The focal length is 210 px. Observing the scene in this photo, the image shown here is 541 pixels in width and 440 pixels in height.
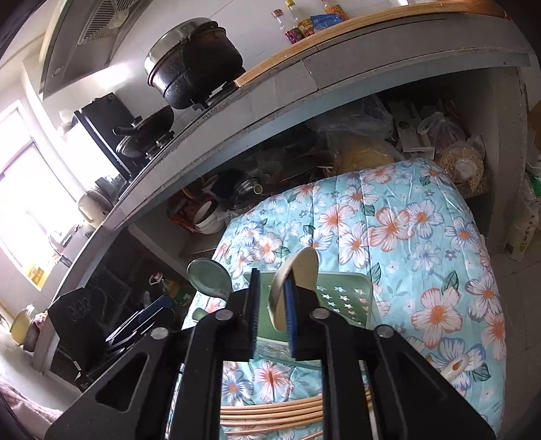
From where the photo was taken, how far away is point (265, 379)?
238mm

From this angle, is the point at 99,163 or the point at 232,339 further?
the point at 99,163

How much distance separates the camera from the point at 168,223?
3.351ft

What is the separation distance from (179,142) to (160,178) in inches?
5.80

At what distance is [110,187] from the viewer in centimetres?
122.8

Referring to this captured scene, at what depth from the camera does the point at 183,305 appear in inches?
47.71

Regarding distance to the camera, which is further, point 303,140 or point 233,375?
point 303,140

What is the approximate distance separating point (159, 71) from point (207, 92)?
163mm

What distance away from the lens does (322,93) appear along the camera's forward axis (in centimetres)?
28.9

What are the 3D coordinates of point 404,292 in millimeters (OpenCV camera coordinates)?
(171, 92, 219)

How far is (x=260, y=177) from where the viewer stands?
0.875 meters

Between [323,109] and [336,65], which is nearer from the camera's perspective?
[336,65]

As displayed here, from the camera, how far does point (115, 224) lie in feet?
2.677

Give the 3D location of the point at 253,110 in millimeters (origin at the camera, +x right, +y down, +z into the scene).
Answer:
(-29, -194, 337)

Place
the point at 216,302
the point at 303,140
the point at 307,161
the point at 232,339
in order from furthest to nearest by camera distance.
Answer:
the point at 303,140 → the point at 307,161 → the point at 216,302 → the point at 232,339

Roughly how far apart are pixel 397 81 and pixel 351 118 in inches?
6.39

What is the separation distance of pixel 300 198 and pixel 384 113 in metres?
0.291

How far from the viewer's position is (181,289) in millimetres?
1204

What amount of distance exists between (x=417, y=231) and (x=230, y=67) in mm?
600

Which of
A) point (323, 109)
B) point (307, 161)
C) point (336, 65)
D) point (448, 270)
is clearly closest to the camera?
point (448, 270)

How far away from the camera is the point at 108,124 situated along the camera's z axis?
0.870 metres

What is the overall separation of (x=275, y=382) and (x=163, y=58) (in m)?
0.733

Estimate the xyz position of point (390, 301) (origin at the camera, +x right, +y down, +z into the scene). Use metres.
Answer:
(0.155, 0.106, 0.228)
